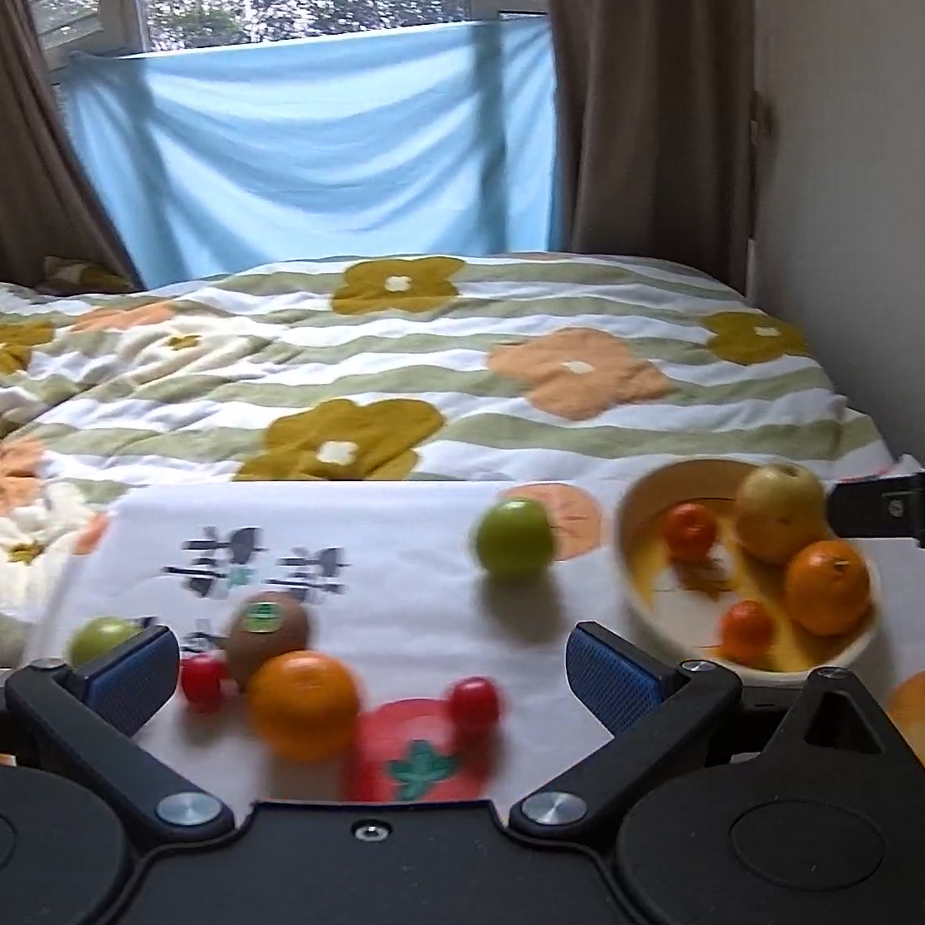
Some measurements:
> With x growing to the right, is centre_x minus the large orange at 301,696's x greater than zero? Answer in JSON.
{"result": "yes"}
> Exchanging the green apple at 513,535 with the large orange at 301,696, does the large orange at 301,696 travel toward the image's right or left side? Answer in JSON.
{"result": "right"}
